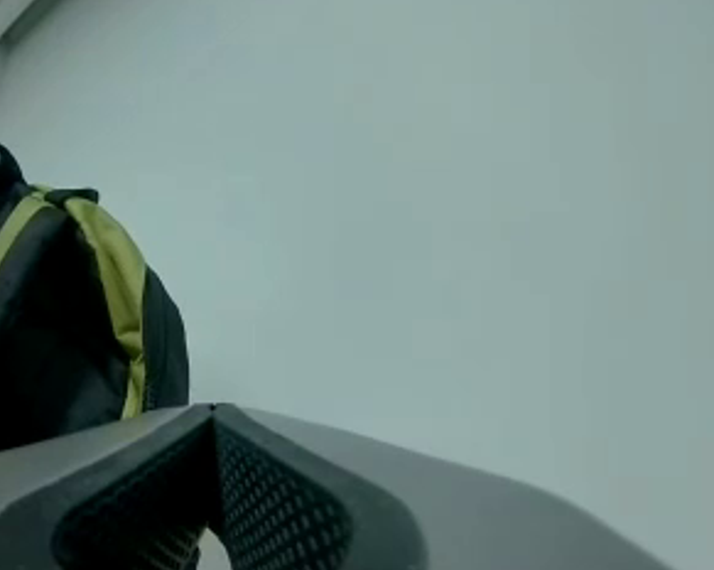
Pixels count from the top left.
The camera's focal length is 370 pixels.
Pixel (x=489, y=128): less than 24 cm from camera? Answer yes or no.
no

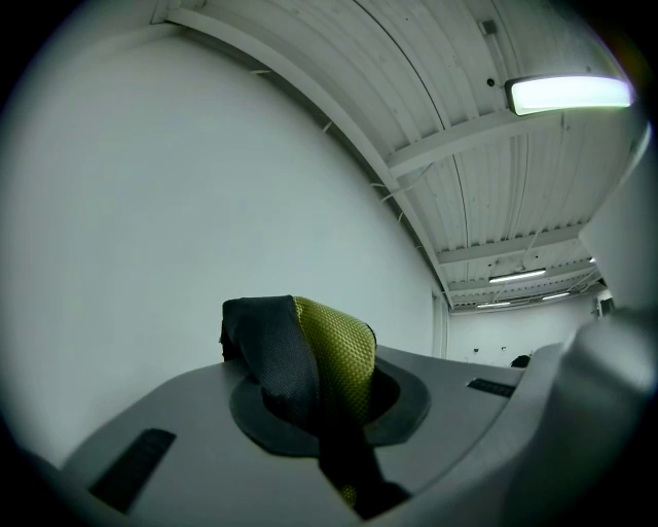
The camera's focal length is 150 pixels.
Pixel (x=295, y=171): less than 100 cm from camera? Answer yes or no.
yes

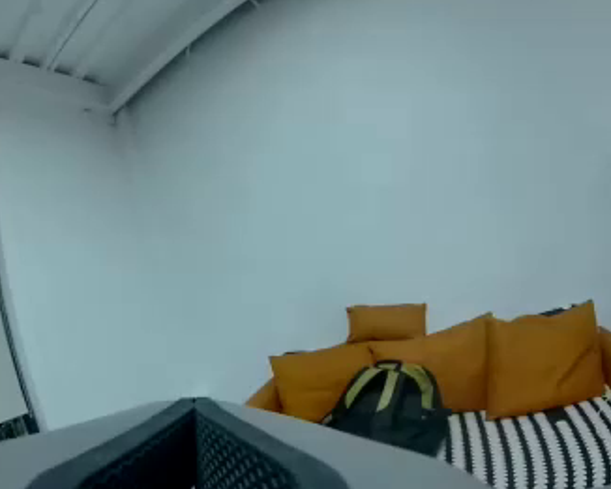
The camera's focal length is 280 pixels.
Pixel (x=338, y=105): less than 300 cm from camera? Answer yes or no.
yes

